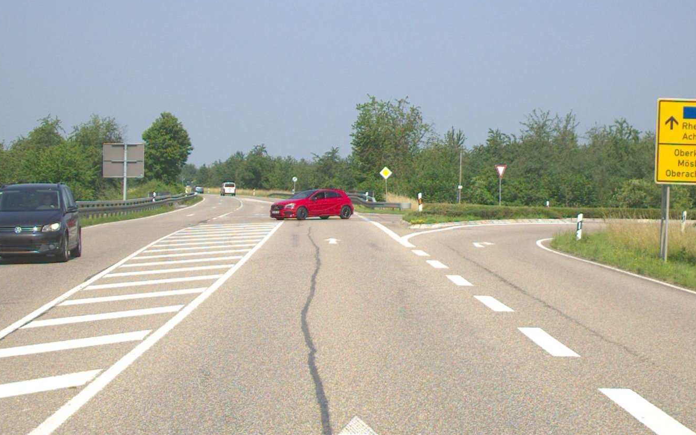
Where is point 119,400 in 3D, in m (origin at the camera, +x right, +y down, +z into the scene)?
(-1.69, 1.35, 13.26)

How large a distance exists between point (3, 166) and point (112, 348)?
50.2 m

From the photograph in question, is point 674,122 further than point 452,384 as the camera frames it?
Yes

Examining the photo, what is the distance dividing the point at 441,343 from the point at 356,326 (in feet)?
6.71

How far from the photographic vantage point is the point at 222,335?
19.3 meters

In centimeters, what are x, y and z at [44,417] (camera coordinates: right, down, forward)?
(-209, 136, 1231)

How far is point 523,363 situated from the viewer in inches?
658

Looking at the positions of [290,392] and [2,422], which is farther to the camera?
[290,392]

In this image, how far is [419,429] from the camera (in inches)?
470

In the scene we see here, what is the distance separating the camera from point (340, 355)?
1710 cm

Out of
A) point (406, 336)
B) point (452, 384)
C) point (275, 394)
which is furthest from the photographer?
point (406, 336)

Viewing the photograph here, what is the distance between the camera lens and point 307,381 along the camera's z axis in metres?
14.9

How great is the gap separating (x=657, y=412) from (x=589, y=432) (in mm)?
1319

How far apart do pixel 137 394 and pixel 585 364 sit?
4.77 m

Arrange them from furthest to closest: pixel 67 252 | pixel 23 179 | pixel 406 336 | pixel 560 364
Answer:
1. pixel 23 179
2. pixel 67 252
3. pixel 406 336
4. pixel 560 364

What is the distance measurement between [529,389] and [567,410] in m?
1.45

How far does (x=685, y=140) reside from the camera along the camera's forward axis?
38256 mm

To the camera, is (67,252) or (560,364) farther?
(67,252)

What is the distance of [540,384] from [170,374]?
3.13 meters

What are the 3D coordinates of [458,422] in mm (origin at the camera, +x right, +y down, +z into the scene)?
(759, 1396, 12227)

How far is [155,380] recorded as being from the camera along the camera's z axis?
14687 millimetres

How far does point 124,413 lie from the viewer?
12.5 metres

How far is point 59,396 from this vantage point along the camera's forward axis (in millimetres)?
13507
